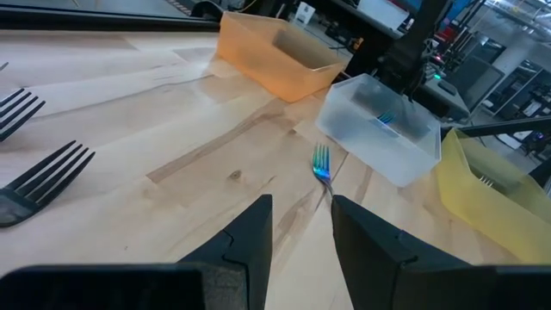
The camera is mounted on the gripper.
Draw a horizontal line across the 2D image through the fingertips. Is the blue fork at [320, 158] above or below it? above
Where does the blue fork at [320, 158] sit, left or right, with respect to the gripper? right
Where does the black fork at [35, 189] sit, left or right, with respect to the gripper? left
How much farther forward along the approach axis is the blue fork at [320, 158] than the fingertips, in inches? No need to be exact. 10 inches
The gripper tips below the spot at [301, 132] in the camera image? yes
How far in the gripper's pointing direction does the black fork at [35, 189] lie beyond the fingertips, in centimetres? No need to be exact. 6 centimetres
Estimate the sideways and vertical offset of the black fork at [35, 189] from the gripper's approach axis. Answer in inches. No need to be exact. left 6 inches, down 1 inch
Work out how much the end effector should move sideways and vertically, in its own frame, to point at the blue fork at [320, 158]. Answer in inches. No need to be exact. right 2 inches, down 3 inches
